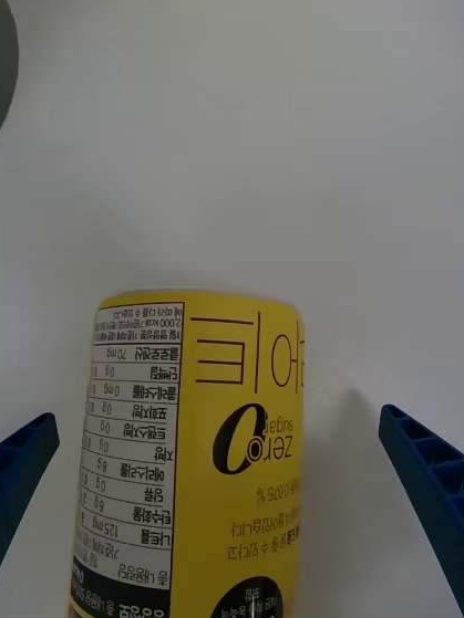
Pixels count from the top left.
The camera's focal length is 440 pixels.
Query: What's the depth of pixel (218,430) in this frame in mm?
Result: About 103 mm.
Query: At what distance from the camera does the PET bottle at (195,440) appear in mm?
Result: About 102 mm.
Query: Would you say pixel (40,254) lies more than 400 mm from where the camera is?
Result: No.
